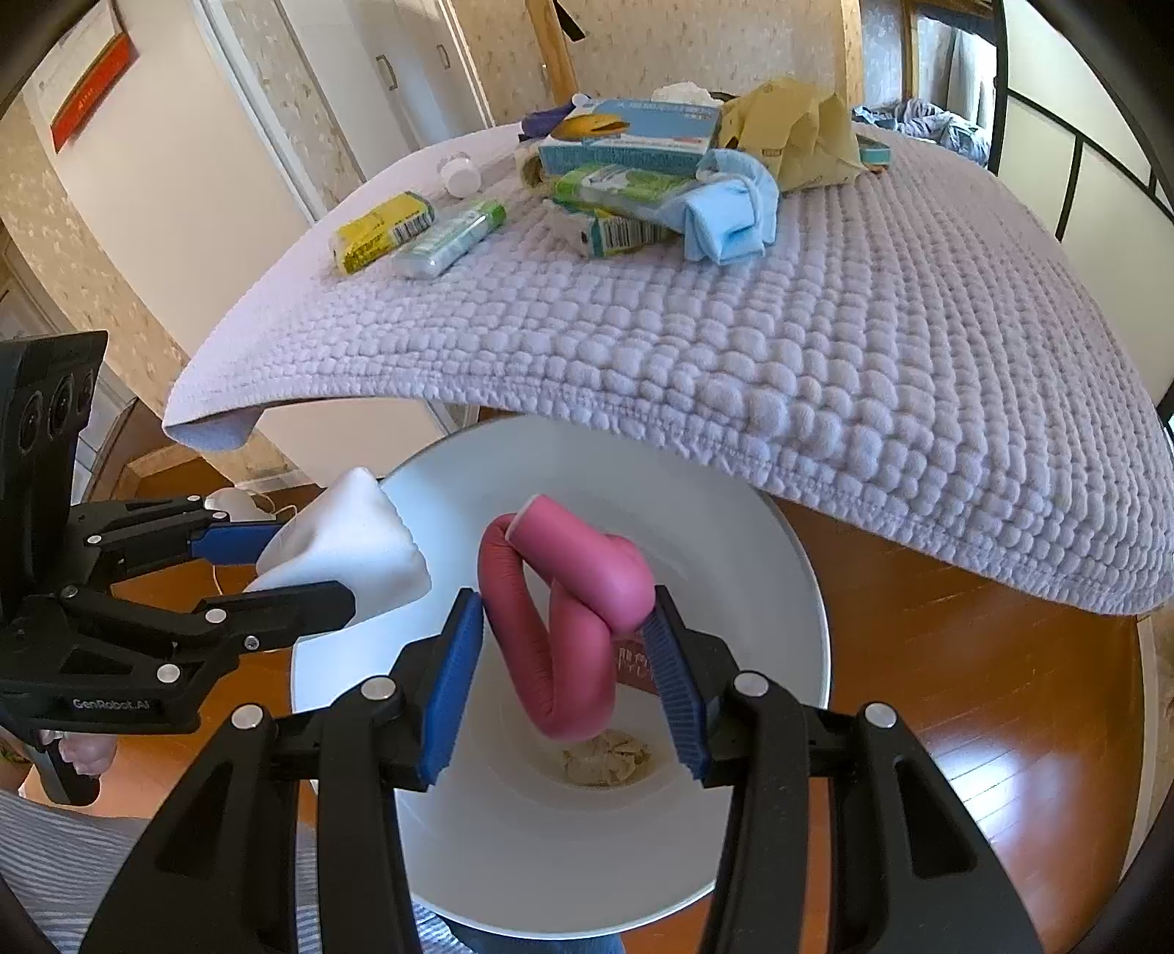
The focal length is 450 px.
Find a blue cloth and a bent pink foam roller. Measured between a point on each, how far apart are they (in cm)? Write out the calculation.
Blue cloth: at (727, 220), depth ≈ 15.3 cm
Bent pink foam roller: at (596, 574), depth ≈ 10.2 cm
Offset in the image plane ≈ 14.4 cm
Depth offset = 15.3 − 10.2 = 5.1 cm
Distance = √(offset in the image plane² + depth offset²) = √(14.4² + 5.1²) = 15.3 cm
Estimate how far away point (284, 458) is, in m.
1.281
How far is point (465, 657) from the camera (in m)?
0.089
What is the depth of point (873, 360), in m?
0.130
